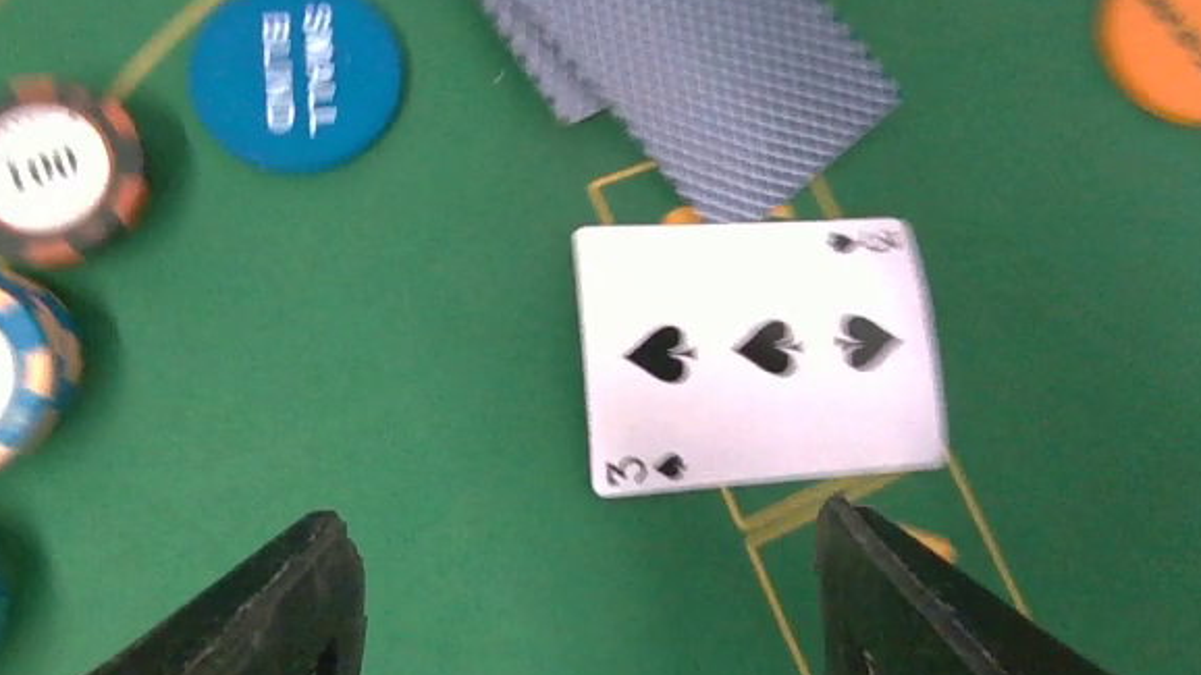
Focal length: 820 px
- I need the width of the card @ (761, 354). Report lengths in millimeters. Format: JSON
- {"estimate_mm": 60}
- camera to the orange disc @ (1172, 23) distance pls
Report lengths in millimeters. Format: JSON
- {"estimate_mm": 227}
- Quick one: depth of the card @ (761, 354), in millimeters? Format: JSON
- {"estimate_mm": 189}
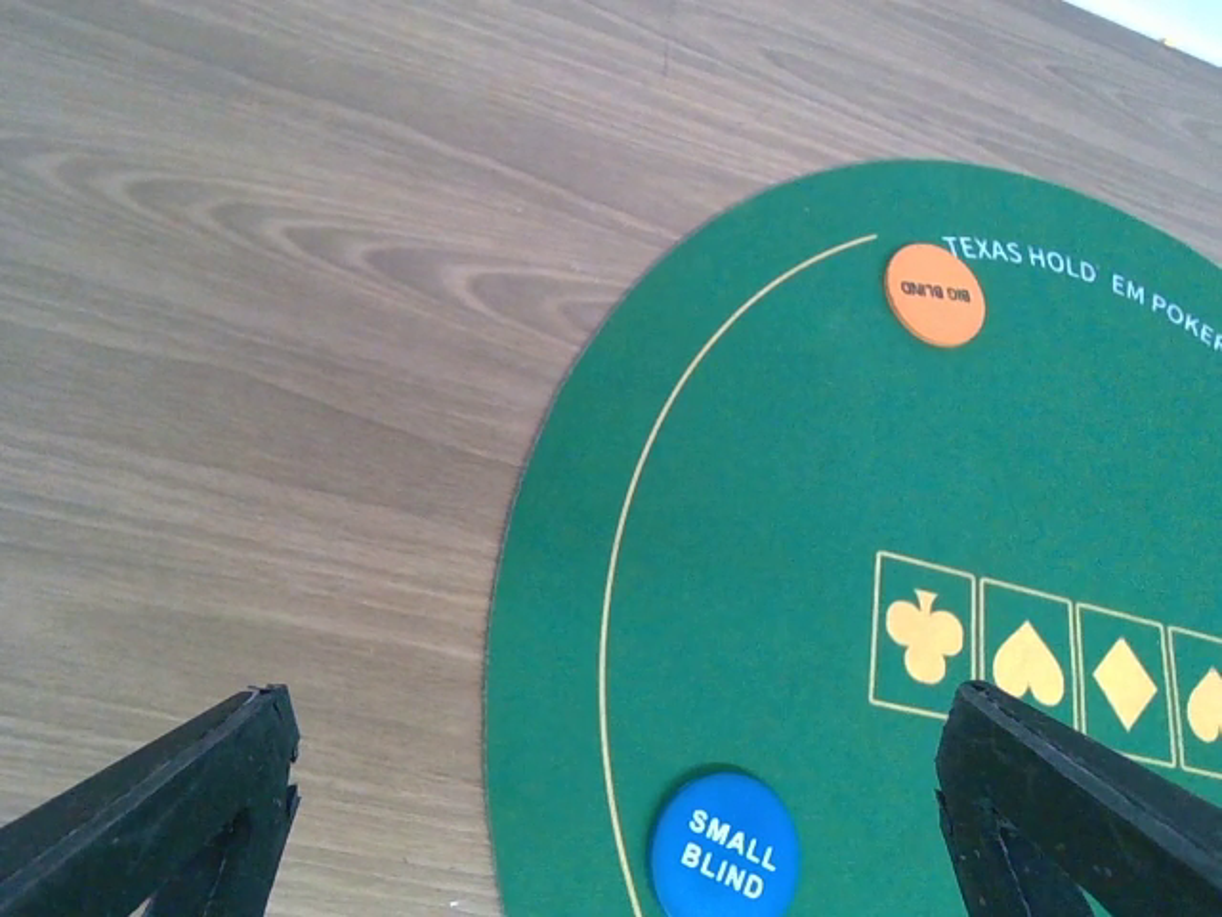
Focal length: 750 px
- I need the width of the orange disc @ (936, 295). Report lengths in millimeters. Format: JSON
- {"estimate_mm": 49}
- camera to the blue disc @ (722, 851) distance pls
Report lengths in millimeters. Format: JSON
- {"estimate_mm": 226}
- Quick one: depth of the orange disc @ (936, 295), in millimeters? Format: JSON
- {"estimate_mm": 323}
